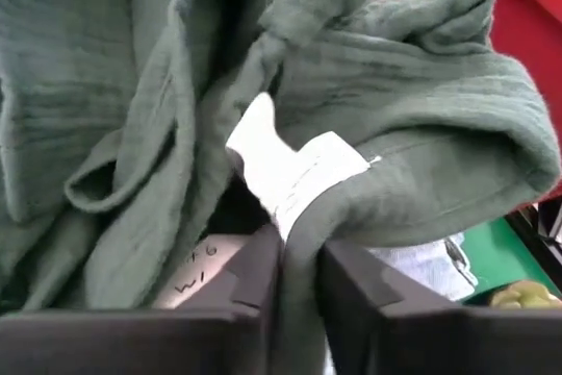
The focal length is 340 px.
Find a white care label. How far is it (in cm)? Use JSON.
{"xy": [289, 176], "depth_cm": 9.9}
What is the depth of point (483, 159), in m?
0.10
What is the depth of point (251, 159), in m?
0.10
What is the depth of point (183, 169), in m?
0.10
